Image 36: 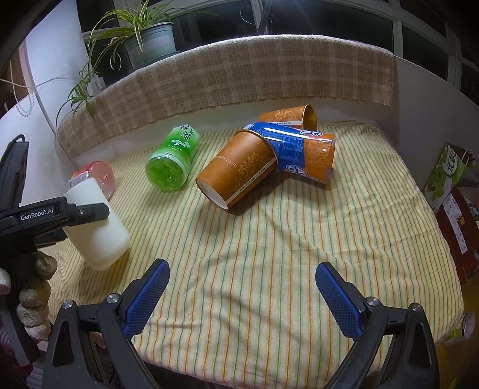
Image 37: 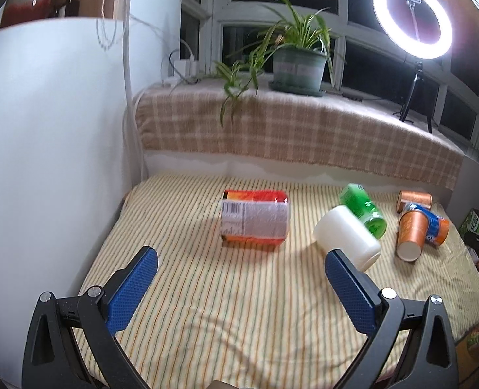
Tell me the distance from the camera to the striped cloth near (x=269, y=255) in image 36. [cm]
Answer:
18.1
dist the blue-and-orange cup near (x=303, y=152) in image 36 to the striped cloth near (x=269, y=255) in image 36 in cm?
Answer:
12.0
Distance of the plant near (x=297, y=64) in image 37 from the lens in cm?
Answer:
38.0
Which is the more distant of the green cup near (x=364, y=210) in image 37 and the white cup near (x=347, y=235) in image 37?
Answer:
green cup
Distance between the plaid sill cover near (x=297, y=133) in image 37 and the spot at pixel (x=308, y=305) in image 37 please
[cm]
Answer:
31.6
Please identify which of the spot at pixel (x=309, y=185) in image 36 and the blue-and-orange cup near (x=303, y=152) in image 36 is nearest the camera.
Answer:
blue-and-orange cup near (x=303, y=152) in image 36
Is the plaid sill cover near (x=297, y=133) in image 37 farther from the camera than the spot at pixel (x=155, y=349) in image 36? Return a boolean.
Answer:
true
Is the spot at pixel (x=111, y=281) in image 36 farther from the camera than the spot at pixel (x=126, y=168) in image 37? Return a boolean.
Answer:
false
